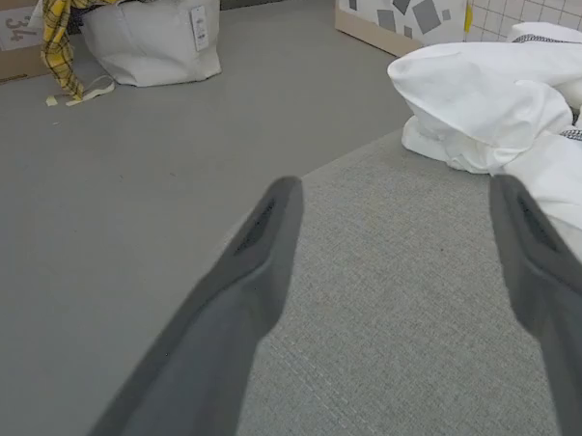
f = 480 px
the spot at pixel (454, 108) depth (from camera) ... 0.311 meters
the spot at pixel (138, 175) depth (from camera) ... 1.059 meters
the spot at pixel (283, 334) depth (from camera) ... 0.278 meters
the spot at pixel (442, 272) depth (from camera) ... 0.289 meters
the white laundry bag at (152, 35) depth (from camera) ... 1.221 meters
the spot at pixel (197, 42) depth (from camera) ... 1.274 meters
